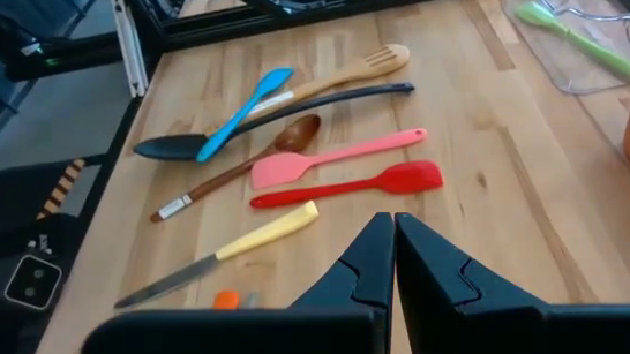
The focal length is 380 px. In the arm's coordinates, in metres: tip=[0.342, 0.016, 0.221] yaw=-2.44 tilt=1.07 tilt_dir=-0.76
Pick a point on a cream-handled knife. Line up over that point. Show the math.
Cream-handled knife: at (222, 250)
Going straight down, the gripper lands: below the picture
Gap right in the picture ≈ -0.199 m
Gap up in the picture ≈ 0.124 m
Picture right, in the arm's axes = (cos(yaw), sin(yaw)) = (cos(-2.44), sin(-2.44)) = (-0.764, -0.645)
Picture up, in the arm's axes = (-sin(yaw), cos(yaw)) = (0.645, -0.764)
Move = gap right * picture right + gap up * picture up = -0.199 * (-0.764, -0.645) + 0.124 * (0.645, -0.764) = (0.232, 0.034) m
Goal = tip + move = (0.342, 0.016) + (0.232, 0.034) = (0.574, 0.050) m
Distance to move = sqrt(0.232^2 + 0.034^2) = 0.234 m
Lined up already (within 0.02 m)? 0.234 >= 0.02, so no
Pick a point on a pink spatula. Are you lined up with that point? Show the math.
Pink spatula: at (331, 156)
Going straight down, the gripper lands: below the picture
Gap right in the picture ≈ -0.093 m
Gap up in the picture ≈ 0.237 m
Picture right, in the arm's axes = (cos(yaw), sin(yaw)) = (cos(-2.44), sin(-2.44)) = (-0.764, -0.645)
Picture up, in the arm's axes = (-sin(yaw), cos(yaw)) = (0.645, -0.764)
Move = gap right * picture right + gap up * picture up = -0.093 * (-0.764, -0.645) + 0.237 * (0.645, -0.764) = (0.224, -0.121) m
Goal = tip + move = (0.342, 0.016) + (0.224, -0.121) = (0.566, -0.105) m
Distance to move = sqrt(0.224^2 + (-0.121)^2) = 0.255 m
Lined up (within 0.02 m)? 0.255 >= 0.02, so no
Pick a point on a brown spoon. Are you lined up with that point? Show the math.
Brown spoon: at (246, 166)
Going straight down, the gripper lands: below the picture
Gap right in the picture ≈ -0.195 m
Gap up in the picture ≈ 0.233 m
Picture right, in the arm's axes = (cos(yaw), sin(yaw)) = (cos(-2.44), sin(-2.44)) = (-0.764, -0.645)
Picture up, in the arm's axes = (-sin(yaw), cos(yaw)) = (0.645, -0.764)
Move = gap right * picture right + gap up * picture up = -0.195 * (-0.764, -0.645) + 0.233 * (0.645, -0.764) = (0.299, -0.052) m
Goal = tip + move = (0.342, 0.016) + (0.299, -0.052) = (0.641, -0.036) m
Distance to move = sqrt(0.299^2 + (-0.052)^2) = 0.303 m
Lined up (within 0.02 m)? 0.303 >= 0.02, so no
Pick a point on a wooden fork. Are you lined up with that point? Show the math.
Wooden fork: at (342, 73)
Going straight down, the gripper lands: below the picture
Gap right in the picture ≈ -0.084 m
Gap up in the picture ≈ 0.381 m
Picture right, in the arm's axes = (cos(yaw), sin(yaw)) = (cos(-2.44), sin(-2.44)) = (-0.764, -0.645)
Picture up, in the arm's axes = (-sin(yaw), cos(yaw)) = (0.645, -0.764)
Move = gap right * picture right + gap up * picture up = -0.084 * (-0.764, -0.645) + 0.381 * (0.645, -0.764) = (0.310, -0.237) m
Goal = tip + move = (0.342, 0.016) + (0.310, -0.237) = (0.652, -0.221) m
Distance to move = sqrt(0.310^2 + (-0.237)^2) = 0.390 m
Lined up (within 0.02 m)? 0.390 >= 0.02, so no
